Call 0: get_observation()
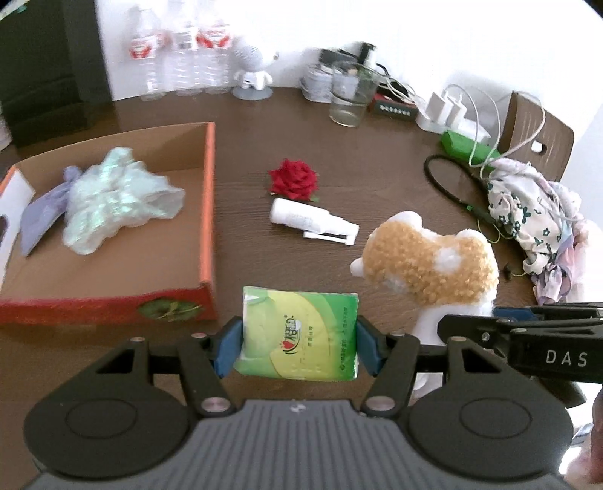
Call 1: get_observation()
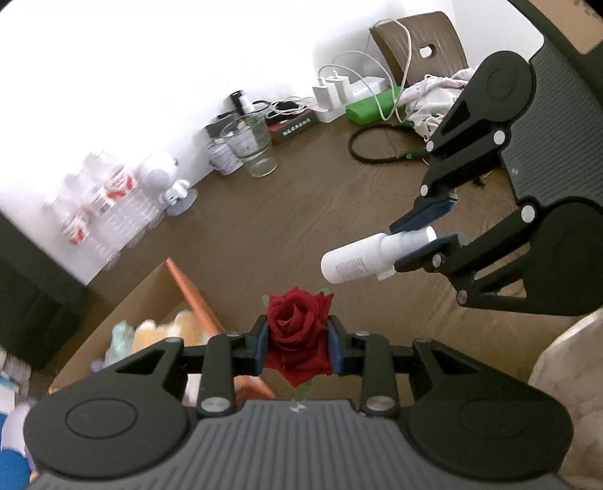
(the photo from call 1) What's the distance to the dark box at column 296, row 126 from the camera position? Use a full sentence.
The scene depth at the dark box at column 296, row 126 is 57.5 cm.

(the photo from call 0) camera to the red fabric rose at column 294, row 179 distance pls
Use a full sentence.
The red fabric rose at column 294, row 179 appears at a camera distance of 32.5 cm.

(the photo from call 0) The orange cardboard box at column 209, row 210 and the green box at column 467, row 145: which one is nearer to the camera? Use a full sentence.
Between the orange cardboard box at column 209, row 210 and the green box at column 467, row 145, the one closer to the camera is the orange cardboard box.

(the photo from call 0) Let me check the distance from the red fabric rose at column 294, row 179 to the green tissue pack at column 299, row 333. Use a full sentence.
A string stretched from the red fabric rose at column 294, row 179 to the green tissue pack at column 299, row 333 would measure 22.7 cm.

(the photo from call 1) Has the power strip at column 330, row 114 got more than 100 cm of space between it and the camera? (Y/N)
N

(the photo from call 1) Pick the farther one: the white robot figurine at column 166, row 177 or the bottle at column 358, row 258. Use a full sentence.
Of the white robot figurine at column 166, row 177 and the bottle at column 358, row 258, the camera is farther from the white robot figurine.

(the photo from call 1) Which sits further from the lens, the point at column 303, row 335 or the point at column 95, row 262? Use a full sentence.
Of the point at column 95, row 262 and the point at column 303, row 335, the one with the larger depth is the point at column 95, row 262.

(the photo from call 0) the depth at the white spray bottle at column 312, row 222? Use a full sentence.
The camera sees the white spray bottle at column 312, row 222 at a depth of 30.6 cm.

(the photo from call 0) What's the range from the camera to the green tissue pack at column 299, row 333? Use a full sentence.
The green tissue pack at column 299, row 333 appears at a camera distance of 13.8 cm.

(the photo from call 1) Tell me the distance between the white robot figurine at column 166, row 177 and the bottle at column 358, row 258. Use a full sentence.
As the crow flies, the white robot figurine at column 166, row 177 to the bottle at column 358, row 258 is 45.4 cm.

